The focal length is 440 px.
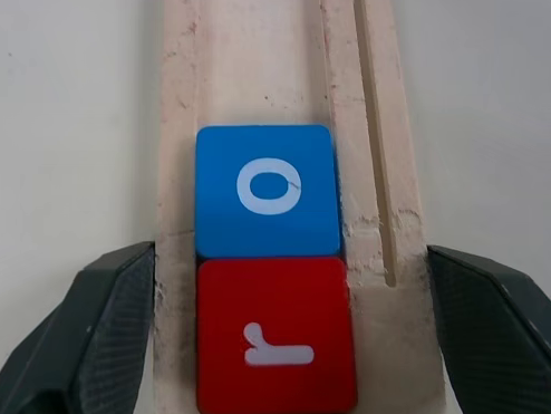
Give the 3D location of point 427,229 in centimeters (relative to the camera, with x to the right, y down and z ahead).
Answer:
(4.1, 0.6, 11.8)

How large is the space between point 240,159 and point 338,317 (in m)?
0.04

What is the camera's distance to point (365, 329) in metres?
0.09

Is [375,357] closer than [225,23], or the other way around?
[375,357]

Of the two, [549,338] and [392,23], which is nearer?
[549,338]

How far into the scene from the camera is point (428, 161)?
0.406 feet

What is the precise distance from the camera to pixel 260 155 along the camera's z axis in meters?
0.10

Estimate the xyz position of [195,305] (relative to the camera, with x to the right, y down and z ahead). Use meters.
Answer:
(-0.017, 0.021, 0.091)

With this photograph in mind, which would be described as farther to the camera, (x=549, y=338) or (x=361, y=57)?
(x=361, y=57)

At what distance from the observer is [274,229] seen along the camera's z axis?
3.70 inches

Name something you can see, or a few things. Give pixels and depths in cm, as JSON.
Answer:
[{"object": "wooden tray", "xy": [269, 50], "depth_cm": 11.9}]

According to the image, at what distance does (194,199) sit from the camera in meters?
0.10

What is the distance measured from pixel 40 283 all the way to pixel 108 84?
59 millimetres

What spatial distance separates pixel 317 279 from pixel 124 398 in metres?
0.04

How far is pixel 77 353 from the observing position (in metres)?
0.06

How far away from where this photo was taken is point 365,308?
0.10m

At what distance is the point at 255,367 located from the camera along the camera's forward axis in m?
0.09
